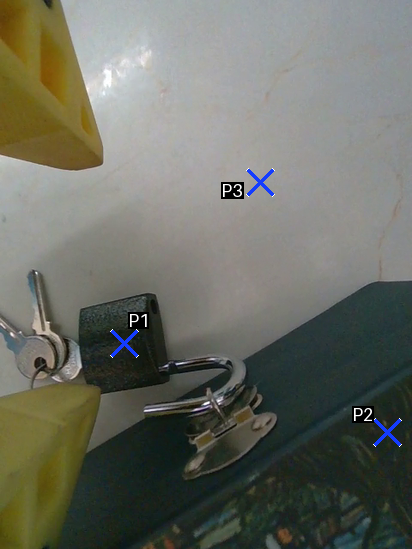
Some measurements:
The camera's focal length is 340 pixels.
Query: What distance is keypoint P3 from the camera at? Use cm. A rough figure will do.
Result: It's about 14 cm away.
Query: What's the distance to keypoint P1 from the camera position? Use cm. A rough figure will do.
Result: 11 cm or so.
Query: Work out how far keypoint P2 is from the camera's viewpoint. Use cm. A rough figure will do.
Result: 6 cm.
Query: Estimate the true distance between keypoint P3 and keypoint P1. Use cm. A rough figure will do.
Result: It's about 8 cm.
